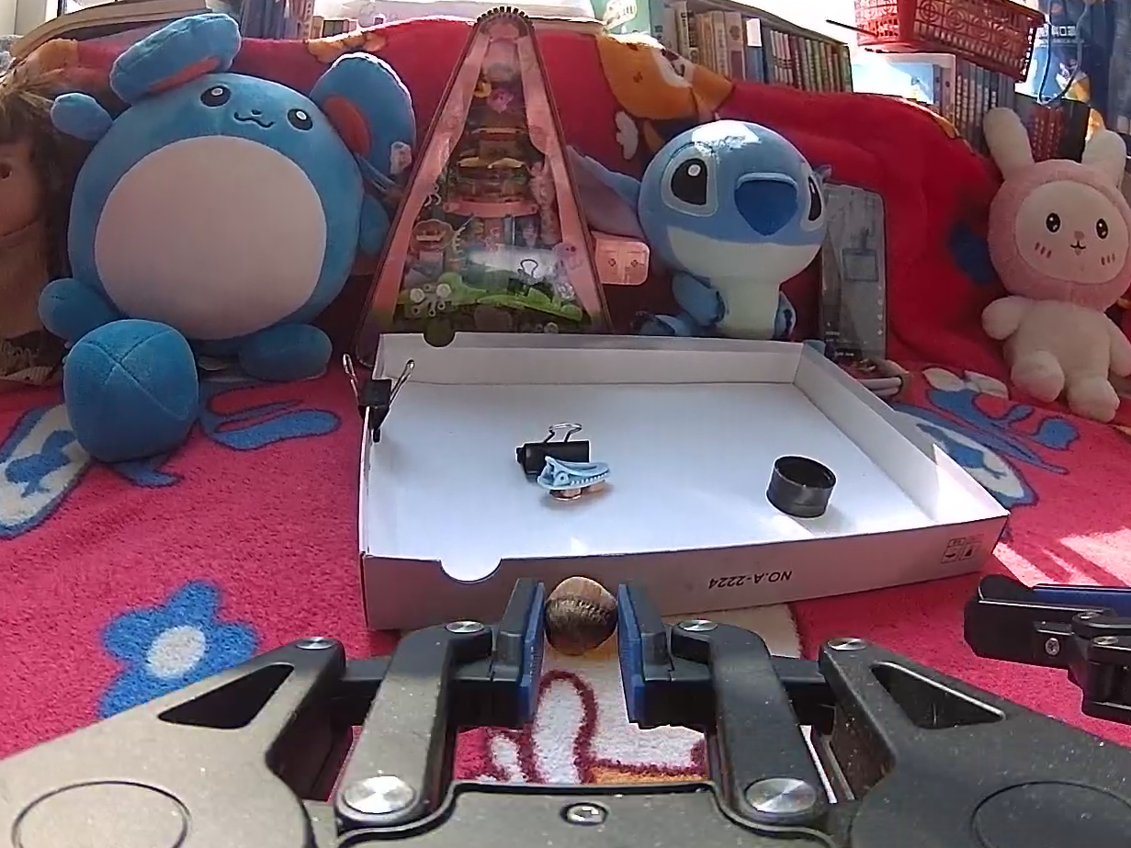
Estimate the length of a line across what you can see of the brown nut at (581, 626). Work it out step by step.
Physical span ≈ 1.8 cm
Endpoints: (581, 576), (581, 655)
Span in pixels = 655 − 576 = 79 px
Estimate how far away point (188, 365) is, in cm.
32.5
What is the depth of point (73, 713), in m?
0.17
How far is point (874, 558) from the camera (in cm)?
27.7
